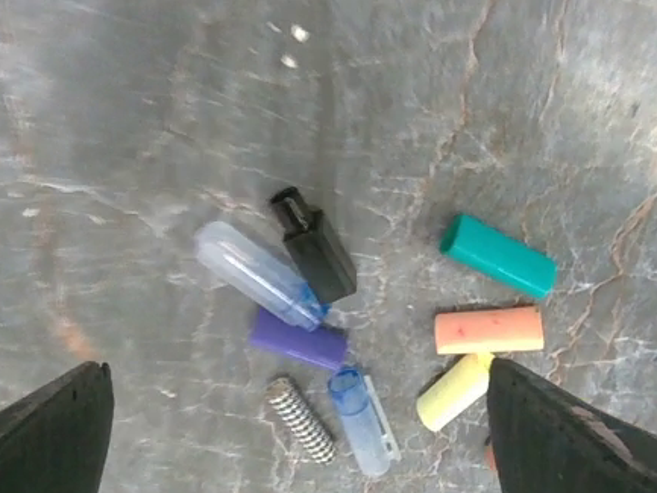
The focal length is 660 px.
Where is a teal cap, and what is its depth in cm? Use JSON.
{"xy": [477, 246], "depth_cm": 17.4}
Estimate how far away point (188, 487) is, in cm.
26.9
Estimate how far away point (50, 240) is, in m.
0.208
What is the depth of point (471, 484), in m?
0.239
